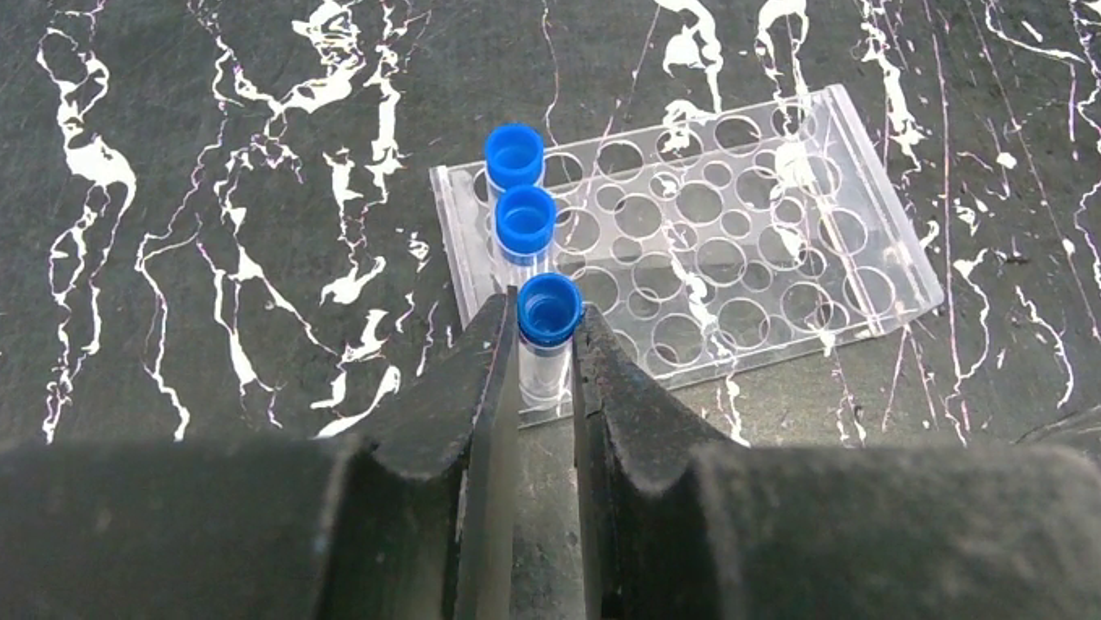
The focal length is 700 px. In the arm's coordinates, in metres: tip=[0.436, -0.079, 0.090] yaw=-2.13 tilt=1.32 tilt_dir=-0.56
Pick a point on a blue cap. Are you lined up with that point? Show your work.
Blue cap: pixel (547, 299)
Spot straight below the gripper: (545, 320)
Error right in the picture ≈ 0.000 m
Error up in the picture ≈ 0.000 m
Picture right, in the arm's axes = (cos(yaw), sin(yaw)) = (cos(-2.13), sin(-2.13)) = (-0.531, -0.848)
Picture up, in the arm's axes = (-sin(yaw), cos(yaw)) = (0.848, -0.531)
Move = error right × picture right + error up × picture up = 0.000 × (-0.531, -0.848) + 0.000 × (0.848, -0.531) = (0.000, 0.000) m
Goal = tip + move = (0.436, -0.079) + (0.000, 0.000) = (0.436, -0.079) m
Distance to move = √(0.000² + 0.000²) = 0.000 m
Lined up (within 0.02 m)? 0.000 < 0.02, so yes
